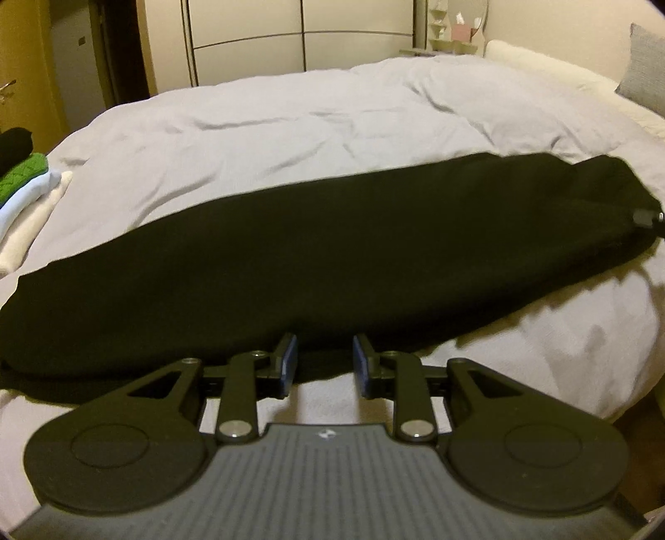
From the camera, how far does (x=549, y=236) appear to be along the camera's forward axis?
0.762 feet

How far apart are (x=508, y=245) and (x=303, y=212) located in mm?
177

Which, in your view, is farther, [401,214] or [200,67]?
[200,67]

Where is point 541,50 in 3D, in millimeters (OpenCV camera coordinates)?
(1196, -1224, 1033)

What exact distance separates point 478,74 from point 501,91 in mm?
142

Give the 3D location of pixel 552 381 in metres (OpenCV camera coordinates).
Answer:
(0.151, 0.071, 0.154)

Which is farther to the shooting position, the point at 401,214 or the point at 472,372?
the point at 401,214

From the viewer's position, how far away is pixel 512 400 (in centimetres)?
6.3

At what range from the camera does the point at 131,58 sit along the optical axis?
220.5 cm

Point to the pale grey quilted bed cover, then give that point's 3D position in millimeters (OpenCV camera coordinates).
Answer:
(270, 125), at (-104, -291, 554)

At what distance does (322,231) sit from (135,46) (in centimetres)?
359.5

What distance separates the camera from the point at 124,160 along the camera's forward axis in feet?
1.602

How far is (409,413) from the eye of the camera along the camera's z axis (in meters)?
0.066

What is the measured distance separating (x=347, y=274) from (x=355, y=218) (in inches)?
2.52

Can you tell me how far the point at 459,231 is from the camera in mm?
237

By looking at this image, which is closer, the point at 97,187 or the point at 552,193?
the point at 552,193

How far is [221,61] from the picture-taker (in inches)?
68.89

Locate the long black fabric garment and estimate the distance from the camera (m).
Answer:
(333, 249), 0.229 m

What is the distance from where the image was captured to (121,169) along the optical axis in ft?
1.495
